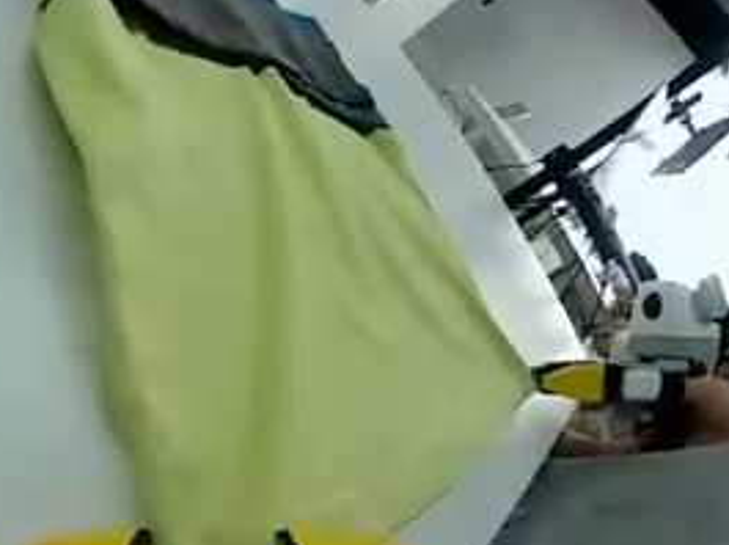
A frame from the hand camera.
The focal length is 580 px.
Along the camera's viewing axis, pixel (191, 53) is 27 centimeters out.
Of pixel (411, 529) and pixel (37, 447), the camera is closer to pixel (37, 447).
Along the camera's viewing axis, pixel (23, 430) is 11 centimeters out.
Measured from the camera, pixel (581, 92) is 467 centimeters away.
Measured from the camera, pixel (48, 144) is 16 centimeters away.
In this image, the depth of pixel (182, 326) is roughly 16 centimeters.
